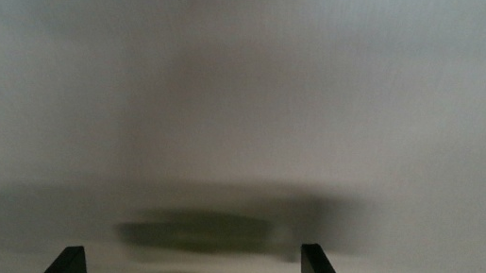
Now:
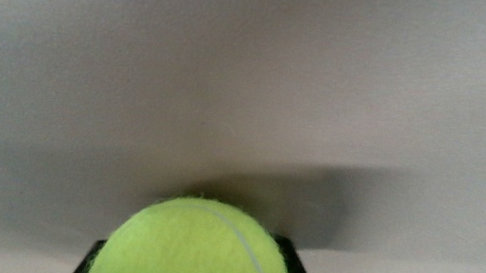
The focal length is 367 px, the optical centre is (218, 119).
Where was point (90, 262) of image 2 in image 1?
on the gripper
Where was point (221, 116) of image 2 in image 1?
out of view
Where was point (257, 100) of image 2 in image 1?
out of view
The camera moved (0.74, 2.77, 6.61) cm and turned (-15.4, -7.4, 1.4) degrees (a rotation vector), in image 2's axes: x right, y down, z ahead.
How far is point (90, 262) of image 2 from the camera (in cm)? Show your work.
In image 1: it moves with the camera, so can't triangulate
Estimated depth: about 13.3 cm
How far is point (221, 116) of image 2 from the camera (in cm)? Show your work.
In image 1: out of view, so can't triangulate
Estimated depth: about 10.7 cm
